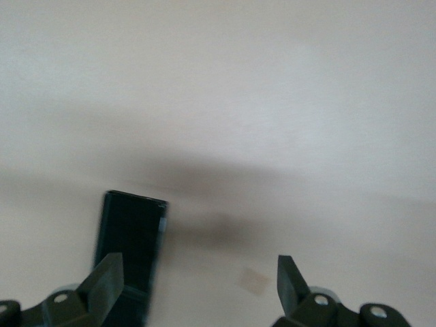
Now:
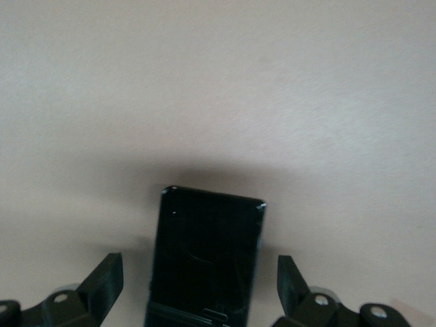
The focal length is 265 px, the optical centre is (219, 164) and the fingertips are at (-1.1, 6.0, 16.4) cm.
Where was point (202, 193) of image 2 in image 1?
[129, 196]
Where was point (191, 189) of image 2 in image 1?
[122, 192]
